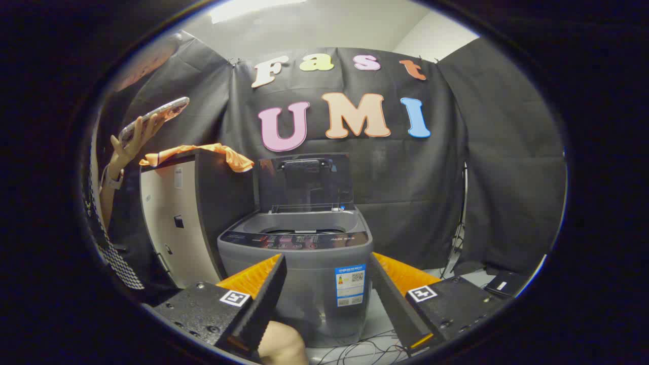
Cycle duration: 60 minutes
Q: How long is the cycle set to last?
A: The cycle is set to last 60 minutes.
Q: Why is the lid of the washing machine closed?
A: It isn't closed; the washing machine's lid is standing open.
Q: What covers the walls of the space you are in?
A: The walls are covered with black cloth.
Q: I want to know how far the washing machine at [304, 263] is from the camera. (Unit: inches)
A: 12.4 inches
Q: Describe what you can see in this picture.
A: A fisheye view shows a dark grey top-loading washing machine between two orange-edged gripper fingers, with colourful letters on a black backdrop behind it and a person's hand holding something at the left.
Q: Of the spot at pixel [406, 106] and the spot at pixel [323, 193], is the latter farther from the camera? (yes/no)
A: no
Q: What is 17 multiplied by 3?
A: It's 51.
